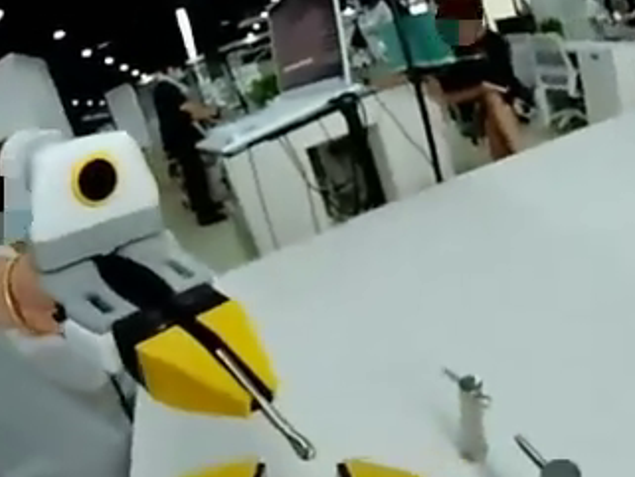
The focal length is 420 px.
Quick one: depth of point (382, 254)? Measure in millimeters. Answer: Somewhere near 503 mm.
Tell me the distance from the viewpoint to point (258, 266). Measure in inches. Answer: Roughly 22.8 in from the viewpoint.
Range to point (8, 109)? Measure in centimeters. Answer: 334.9 cm or so.
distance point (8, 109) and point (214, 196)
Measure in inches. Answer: I'd say 97.4 in.
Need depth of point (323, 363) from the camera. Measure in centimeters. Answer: 35.0 cm.
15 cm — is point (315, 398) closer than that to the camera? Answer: No
